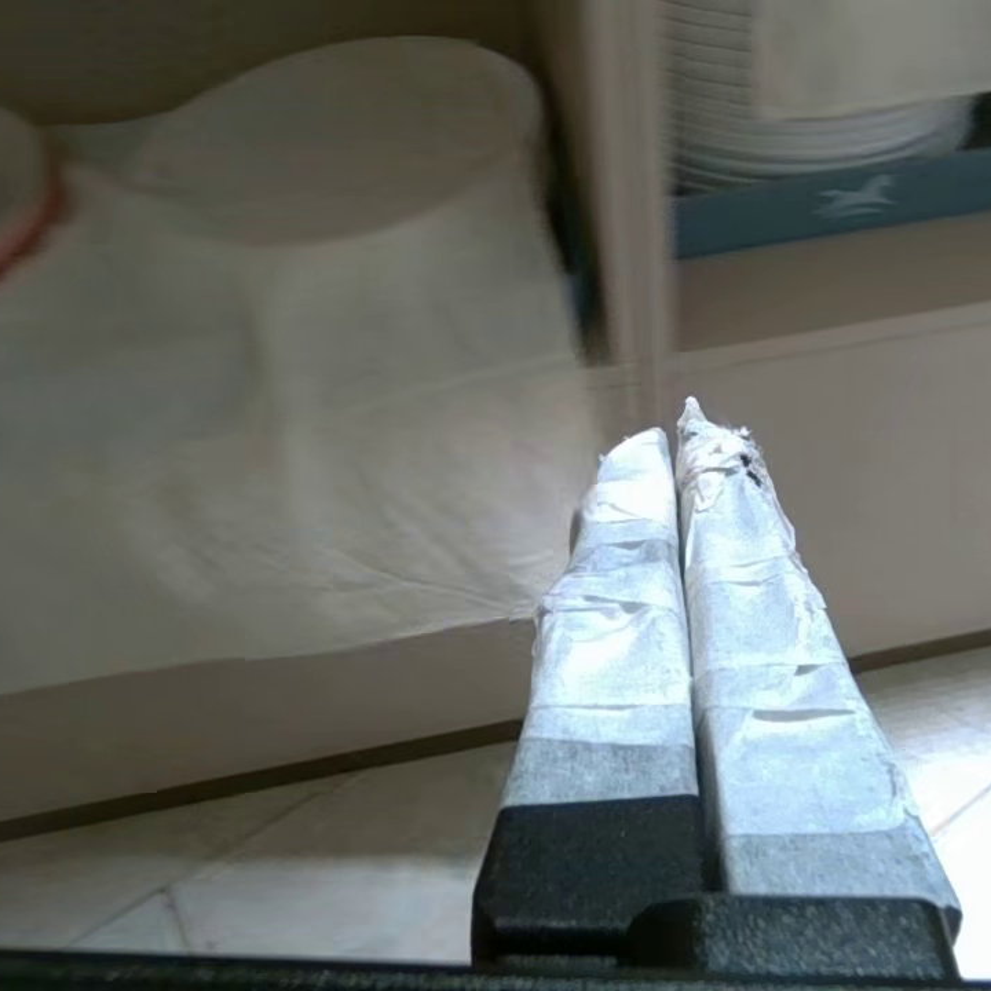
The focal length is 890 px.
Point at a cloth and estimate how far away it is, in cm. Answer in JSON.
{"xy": [215, 449], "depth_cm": 45.8}
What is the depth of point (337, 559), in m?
0.480
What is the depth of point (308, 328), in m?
0.453
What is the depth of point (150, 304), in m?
0.464
